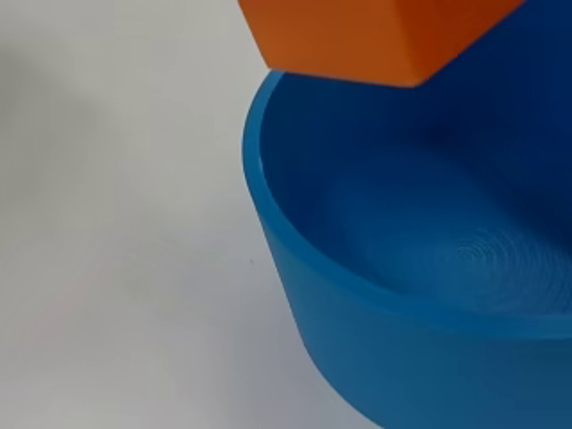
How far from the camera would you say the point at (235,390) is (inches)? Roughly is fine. Depth: 10 inches.
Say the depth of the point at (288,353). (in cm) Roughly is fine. Approximately 25 centimetres.
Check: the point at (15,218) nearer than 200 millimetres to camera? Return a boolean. False
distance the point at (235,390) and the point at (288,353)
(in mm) Around 29 millimetres, point to point.
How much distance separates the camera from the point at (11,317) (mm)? I'd estimate 291 millimetres.
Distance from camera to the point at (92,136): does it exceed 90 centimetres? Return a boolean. False
